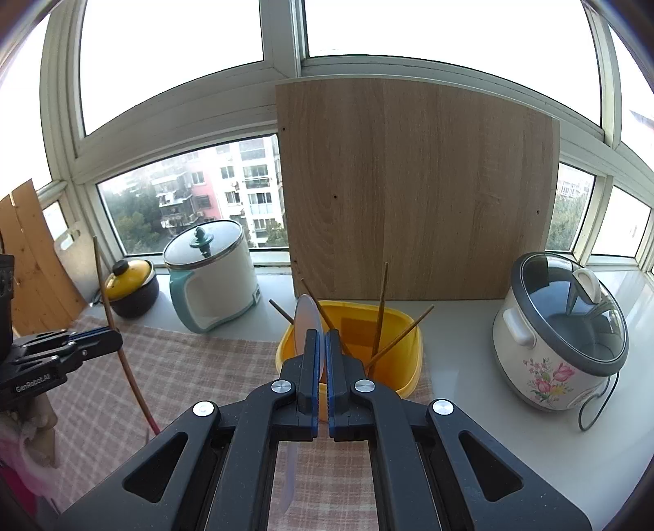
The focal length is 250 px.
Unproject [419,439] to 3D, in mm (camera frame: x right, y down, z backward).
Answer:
(31, 54, -63)

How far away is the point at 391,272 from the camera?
18.31 inches

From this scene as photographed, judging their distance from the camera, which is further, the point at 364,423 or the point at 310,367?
the point at 310,367

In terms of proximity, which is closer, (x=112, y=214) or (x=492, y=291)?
(x=492, y=291)

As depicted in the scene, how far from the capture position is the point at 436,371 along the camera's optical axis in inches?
13.91

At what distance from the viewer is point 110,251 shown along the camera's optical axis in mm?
628

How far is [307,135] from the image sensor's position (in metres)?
0.366

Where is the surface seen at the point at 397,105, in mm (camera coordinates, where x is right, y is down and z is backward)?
(119, -264, -322)

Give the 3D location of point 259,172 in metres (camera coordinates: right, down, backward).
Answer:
(-0.139, -0.222, -0.519)

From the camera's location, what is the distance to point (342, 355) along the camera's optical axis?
0.102 m

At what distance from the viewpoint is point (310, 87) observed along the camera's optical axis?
1.062ft

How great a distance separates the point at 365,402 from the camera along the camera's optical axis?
73mm

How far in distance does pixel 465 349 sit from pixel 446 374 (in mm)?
68

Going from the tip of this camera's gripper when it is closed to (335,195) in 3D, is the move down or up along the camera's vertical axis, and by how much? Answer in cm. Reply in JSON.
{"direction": "up", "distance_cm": 16.5}

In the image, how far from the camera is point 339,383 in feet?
0.266

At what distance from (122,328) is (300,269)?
18.20 inches

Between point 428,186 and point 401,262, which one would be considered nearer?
point 428,186

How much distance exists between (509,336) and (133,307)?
742 millimetres

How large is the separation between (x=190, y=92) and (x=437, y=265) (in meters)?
0.595

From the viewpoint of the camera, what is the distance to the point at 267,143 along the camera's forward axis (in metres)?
0.471

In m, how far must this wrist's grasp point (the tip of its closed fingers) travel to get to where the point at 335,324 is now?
0.189

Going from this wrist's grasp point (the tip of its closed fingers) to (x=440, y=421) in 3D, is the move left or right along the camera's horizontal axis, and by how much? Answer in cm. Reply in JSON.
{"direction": "right", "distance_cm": 3.4}

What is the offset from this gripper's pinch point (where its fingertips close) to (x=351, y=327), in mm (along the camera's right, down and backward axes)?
(36, 34, -183)

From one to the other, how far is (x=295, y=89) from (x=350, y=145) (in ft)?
0.439

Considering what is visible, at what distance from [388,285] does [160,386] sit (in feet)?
1.551

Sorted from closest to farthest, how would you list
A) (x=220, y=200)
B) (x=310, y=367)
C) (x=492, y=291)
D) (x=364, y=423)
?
(x=364, y=423) < (x=310, y=367) < (x=492, y=291) < (x=220, y=200)

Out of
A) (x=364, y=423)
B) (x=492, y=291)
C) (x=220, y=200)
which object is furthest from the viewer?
(x=220, y=200)
